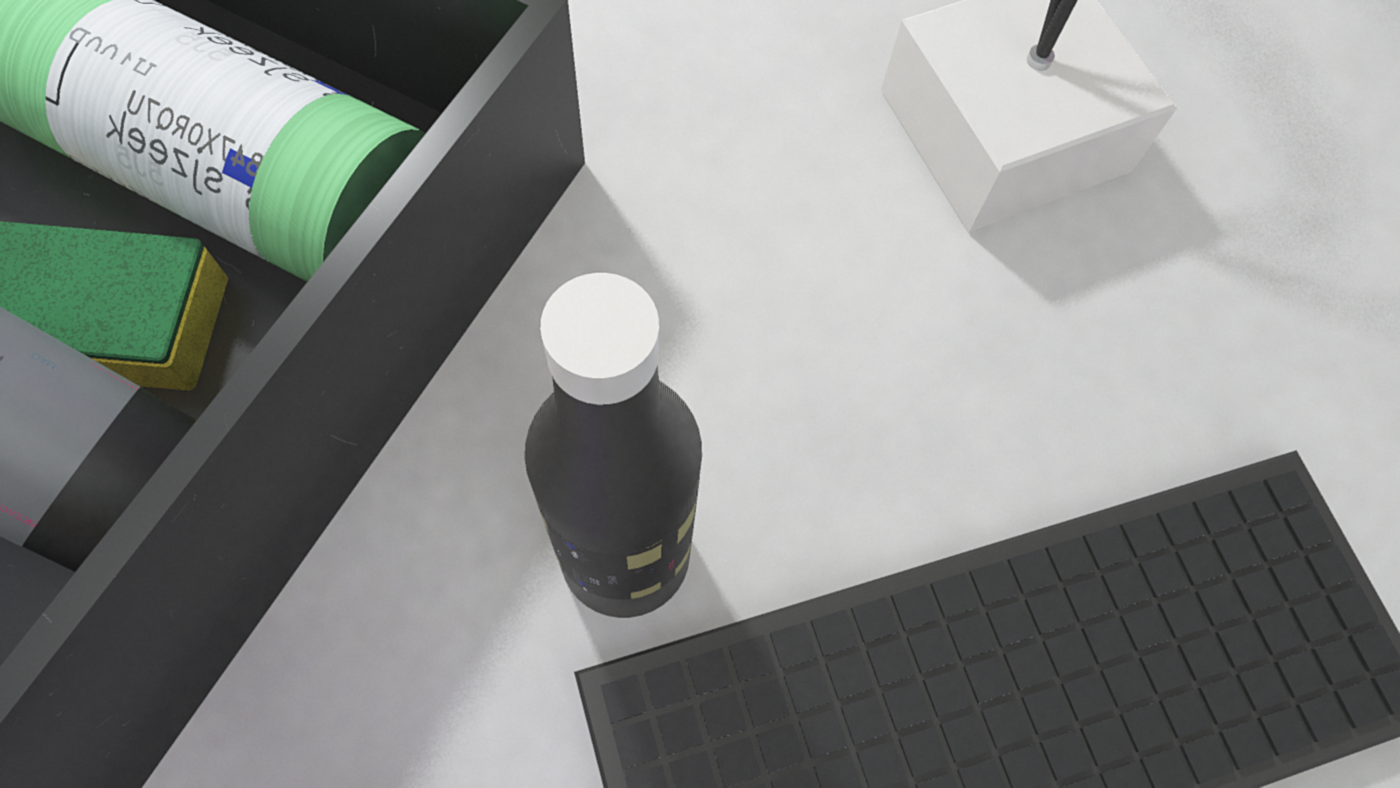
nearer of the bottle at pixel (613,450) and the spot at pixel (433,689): The bottle at pixel (613,450).
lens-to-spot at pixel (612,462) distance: 30.6 centimetres.
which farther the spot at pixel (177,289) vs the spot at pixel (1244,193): The spot at pixel (1244,193).
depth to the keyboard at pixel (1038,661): 44.4 centimetres.
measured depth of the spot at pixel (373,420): 46.4 centimetres.
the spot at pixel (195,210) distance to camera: 47.1 centimetres.
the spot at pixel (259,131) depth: 44.8 centimetres.
